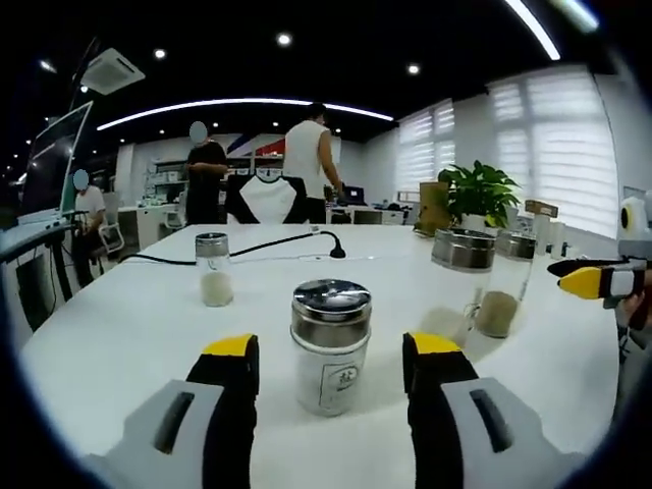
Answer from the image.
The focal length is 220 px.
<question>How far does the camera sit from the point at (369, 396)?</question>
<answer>12.8cm</answer>
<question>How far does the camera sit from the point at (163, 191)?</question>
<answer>399.9cm</answer>
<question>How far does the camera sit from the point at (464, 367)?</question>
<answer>6.3cm</answer>
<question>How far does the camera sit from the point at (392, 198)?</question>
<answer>429.5cm</answer>
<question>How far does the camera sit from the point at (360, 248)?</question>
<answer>61.5cm</answer>
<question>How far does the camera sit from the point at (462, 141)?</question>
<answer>233.7cm</answer>
